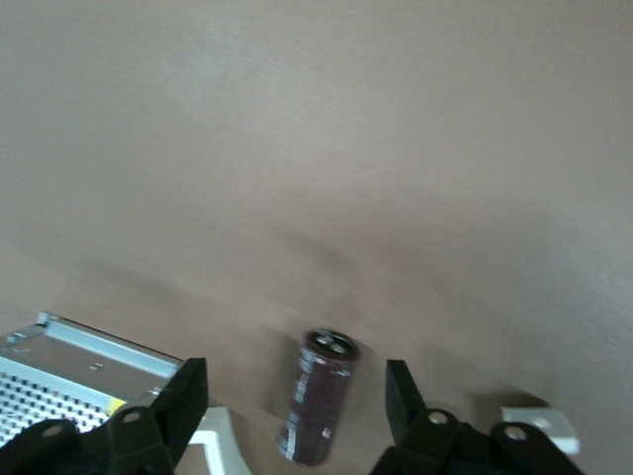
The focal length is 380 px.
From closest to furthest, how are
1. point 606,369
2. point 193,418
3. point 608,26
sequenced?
point 193,418, point 608,26, point 606,369

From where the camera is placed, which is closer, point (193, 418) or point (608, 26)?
point (193, 418)

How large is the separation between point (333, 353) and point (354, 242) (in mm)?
56

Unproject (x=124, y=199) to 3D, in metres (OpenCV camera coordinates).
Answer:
(-0.109, -0.024, 0.212)

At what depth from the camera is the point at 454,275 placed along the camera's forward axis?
0.622 feet

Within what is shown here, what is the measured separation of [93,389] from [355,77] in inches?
7.89

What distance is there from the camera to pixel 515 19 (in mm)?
169

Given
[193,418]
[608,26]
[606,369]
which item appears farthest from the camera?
[606,369]

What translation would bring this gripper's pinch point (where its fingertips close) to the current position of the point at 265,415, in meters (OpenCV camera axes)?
(-0.021, 0.037, 0.055)

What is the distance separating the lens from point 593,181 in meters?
0.173

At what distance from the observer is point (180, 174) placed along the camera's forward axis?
20.5 cm

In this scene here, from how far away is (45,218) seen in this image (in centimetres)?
22.2

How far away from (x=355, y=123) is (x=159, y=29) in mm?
112

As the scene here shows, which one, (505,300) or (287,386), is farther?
(287,386)

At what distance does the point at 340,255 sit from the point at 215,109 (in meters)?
0.099

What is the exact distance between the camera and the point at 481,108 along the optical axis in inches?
6.94

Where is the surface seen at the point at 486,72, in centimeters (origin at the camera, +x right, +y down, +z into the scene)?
(7.6, -7.7, 17.4)

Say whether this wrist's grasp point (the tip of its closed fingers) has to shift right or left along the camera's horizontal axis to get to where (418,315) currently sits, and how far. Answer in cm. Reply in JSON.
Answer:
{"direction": "right", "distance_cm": 6.1}

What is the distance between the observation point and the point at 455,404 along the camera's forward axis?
200mm

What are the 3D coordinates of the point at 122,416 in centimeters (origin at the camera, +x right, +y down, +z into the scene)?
(-5.7, 5.0, 10.9)

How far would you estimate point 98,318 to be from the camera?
226 millimetres

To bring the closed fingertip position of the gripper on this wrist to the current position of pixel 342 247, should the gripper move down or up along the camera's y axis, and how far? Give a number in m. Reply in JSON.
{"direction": "up", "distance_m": 0.059}

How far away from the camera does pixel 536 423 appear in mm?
183

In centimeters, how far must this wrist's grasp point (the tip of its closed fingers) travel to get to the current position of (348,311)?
5.2

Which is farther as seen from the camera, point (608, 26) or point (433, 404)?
point (433, 404)

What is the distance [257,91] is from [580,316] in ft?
0.630

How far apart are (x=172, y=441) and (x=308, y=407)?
0.081 metres
